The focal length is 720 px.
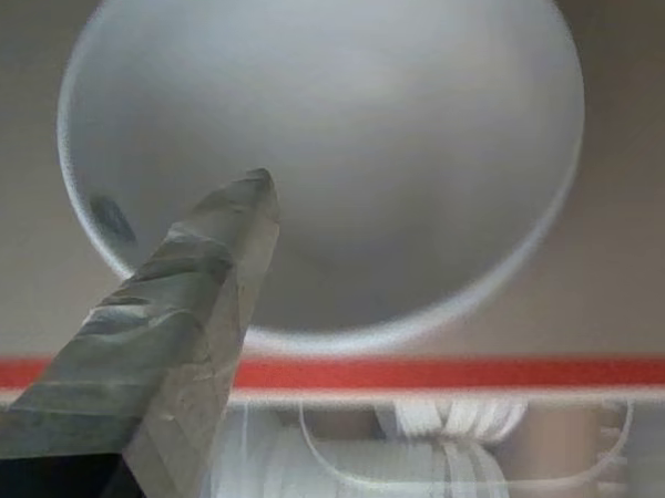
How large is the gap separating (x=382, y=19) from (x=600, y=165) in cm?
8.0

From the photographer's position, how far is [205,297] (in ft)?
0.326

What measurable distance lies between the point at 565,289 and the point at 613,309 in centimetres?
1.5

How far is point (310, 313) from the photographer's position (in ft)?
0.656

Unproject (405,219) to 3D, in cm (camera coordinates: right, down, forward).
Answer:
(2.2, -0.9, 21.2)

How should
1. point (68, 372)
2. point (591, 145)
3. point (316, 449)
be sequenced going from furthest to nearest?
point (316, 449) → point (591, 145) → point (68, 372)

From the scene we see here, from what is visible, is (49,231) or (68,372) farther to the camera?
(49,231)

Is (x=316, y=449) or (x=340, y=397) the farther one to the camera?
(x=316, y=449)

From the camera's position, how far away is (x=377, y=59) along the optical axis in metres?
0.211

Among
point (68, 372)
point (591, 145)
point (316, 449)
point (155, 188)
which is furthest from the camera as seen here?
point (316, 449)

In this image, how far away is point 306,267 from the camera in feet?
0.691

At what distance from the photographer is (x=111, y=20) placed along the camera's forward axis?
7.21 inches

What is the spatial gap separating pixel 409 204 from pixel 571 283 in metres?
0.054

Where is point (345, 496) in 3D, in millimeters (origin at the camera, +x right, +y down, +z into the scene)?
(8, 129, 382)

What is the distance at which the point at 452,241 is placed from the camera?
0.204m

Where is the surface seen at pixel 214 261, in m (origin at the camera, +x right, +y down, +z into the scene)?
(-0.016, 0.002, 0.106)

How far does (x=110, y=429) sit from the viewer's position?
0.266ft

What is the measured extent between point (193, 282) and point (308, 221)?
0.115m

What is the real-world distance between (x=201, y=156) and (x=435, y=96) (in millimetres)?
67

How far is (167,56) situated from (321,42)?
1.72 inches

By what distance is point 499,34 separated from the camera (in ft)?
0.592

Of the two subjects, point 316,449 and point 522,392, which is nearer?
point 522,392

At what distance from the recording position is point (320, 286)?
0.677 feet
